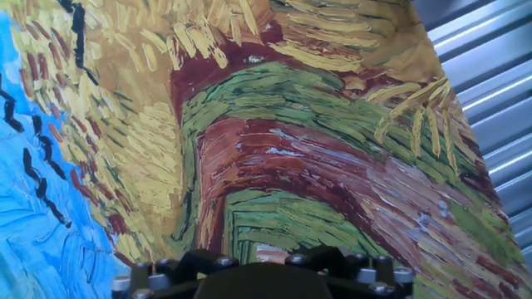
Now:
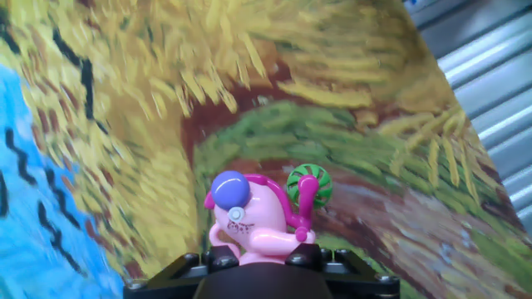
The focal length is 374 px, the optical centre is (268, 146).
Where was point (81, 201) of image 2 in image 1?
[68, 150]
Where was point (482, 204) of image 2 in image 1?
[461, 176]
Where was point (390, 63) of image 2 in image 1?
[381, 30]
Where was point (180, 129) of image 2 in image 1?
[170, 83]
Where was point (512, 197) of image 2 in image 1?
[491, 170]
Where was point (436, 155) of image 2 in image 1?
[420, 125]
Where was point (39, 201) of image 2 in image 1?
[25, 148]
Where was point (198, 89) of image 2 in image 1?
[189, 43]
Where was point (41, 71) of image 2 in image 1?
[33, 15]
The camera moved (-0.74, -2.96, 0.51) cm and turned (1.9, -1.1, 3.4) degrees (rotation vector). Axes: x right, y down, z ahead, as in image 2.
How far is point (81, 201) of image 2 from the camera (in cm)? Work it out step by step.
Same point in image 1: (68, 150)
Lens distortion: small
With the camera's turn undone = (68, 150) rotated by (-1.9, 1.1, -3.4) degrees = (78, 174)
Disparity in y = 174 - 201 = -27 px
Pixels from centre = 174 - 146 = 28 px
Depth = (focal length * move down - pixels from centre * move ahead) / disparity = (374 * (-2.96) - 28 * 0.51) / (-27) = (-1107.04 - 14.28) / (-27) = -1121.32 / (-27) = 41.5 cm
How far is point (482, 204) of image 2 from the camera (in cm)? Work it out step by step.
Same point in image 1: (461, 176)
Lens distortion: small
With the camera's turn undone = (461, 176) rotated by (-1.9, 1.1, -3.4) degrees = (473, 177)
Disparity in y = 177 - 204 = -27 px
Pixels from centre = 177 - 146 = 31 px
Depth = (focal length * move down - pixels from centre * move ahead) / disparity = (374 * (-2.96) - 31 * 0.51) / (-27) = (-1107.04 - 15.81) / (-27) = -1122.85 / (-27) = 41.6 cm
